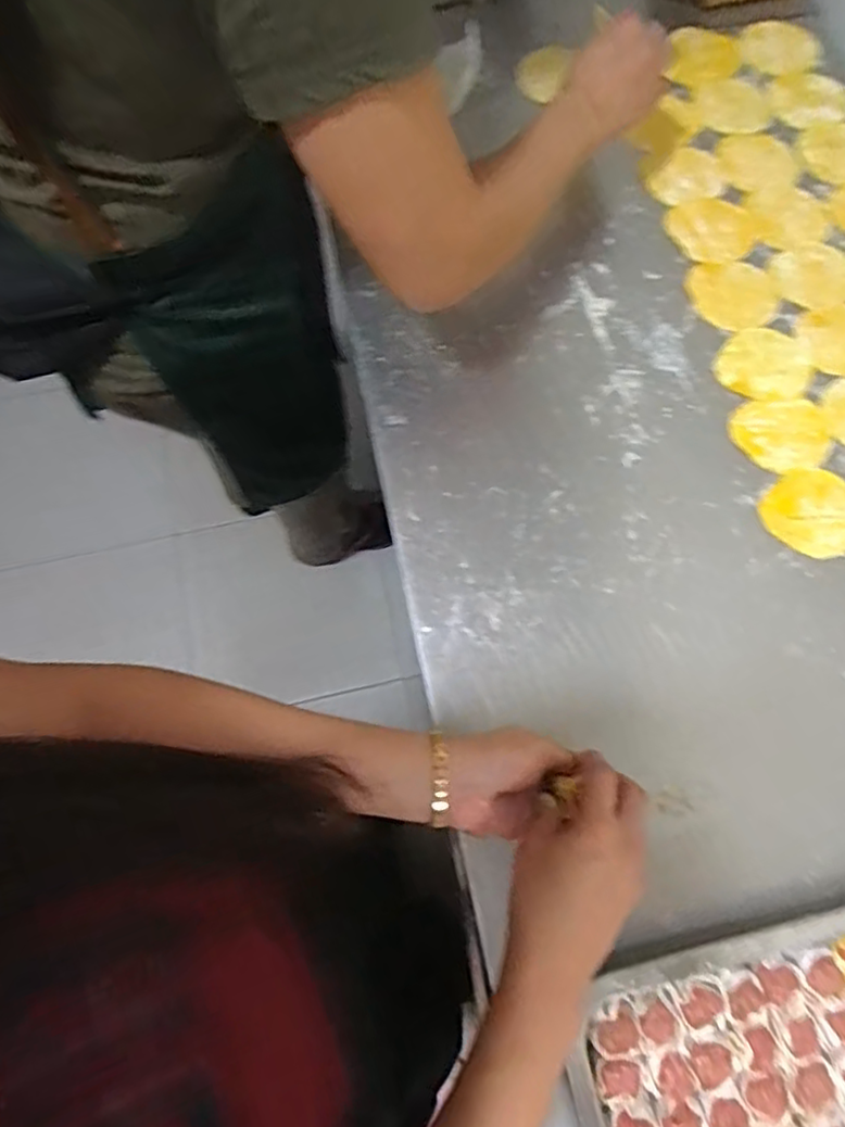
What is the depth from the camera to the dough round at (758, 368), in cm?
64.0
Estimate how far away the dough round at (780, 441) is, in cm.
62.6
